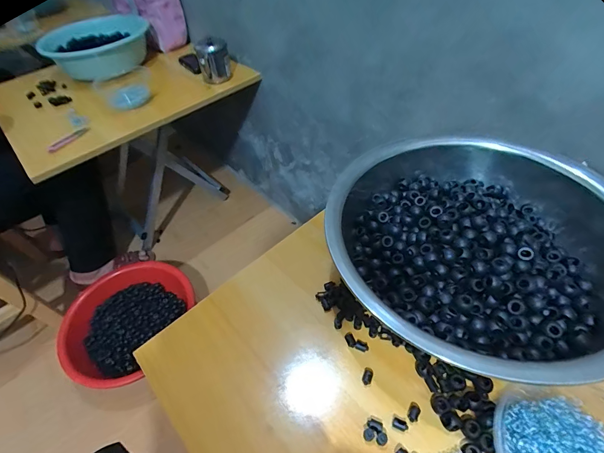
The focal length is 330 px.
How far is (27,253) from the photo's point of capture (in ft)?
3.536

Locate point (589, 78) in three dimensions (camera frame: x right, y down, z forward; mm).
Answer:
(348, -179, 416)

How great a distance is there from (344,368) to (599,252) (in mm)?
389

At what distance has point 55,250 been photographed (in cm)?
114.5

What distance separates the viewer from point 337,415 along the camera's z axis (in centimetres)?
34.5

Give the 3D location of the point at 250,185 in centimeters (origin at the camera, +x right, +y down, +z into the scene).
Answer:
(-20.0, -15.7, 126.6)

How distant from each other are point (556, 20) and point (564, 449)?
0.467m

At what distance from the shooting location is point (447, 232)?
1.281 feet

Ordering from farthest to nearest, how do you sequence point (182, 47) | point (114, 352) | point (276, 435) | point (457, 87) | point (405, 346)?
1. point (182, 47)
2. point (114, 352)
3. point (457, 87)
4. point (405, 346)
5. point (276, 435)

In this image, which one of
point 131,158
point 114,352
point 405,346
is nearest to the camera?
point 405,346

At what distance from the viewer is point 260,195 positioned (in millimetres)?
1246

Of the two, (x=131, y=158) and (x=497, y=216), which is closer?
(x=497, y=216)

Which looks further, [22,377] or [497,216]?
[22,377]

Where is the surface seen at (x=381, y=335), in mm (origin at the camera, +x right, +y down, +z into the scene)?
(93, 128, 394)

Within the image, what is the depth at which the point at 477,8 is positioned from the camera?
472mm

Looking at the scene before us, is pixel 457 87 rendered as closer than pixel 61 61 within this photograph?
Yes

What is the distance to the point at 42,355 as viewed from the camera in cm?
88.4

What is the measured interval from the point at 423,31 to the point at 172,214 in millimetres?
990

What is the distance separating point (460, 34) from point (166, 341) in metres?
0.597

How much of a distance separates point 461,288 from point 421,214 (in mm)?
102

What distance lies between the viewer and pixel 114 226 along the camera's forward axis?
1.168 meters

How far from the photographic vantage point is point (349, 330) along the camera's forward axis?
15.76 inches

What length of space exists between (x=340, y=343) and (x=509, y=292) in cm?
18.6
